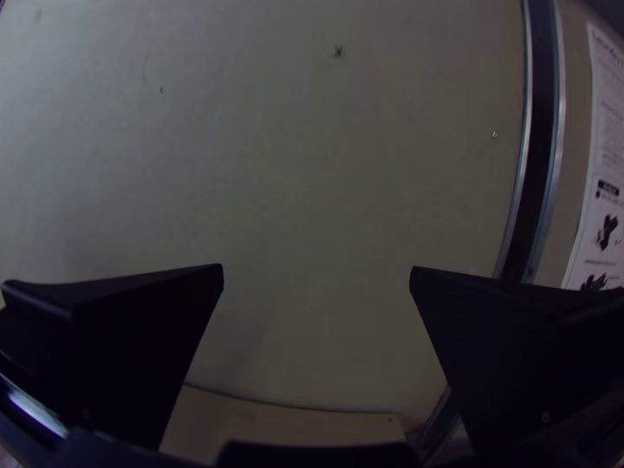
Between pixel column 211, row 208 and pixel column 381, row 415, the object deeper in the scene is pixel column 381, row 415.
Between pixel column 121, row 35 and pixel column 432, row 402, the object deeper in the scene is pixel column 432, row 402.
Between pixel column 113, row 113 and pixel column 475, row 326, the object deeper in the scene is pixel column 113, row 113.
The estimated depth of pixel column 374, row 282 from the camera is 493 mm.
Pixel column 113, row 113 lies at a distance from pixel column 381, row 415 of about 799 mm.
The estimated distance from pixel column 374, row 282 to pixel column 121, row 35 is 663 mm.
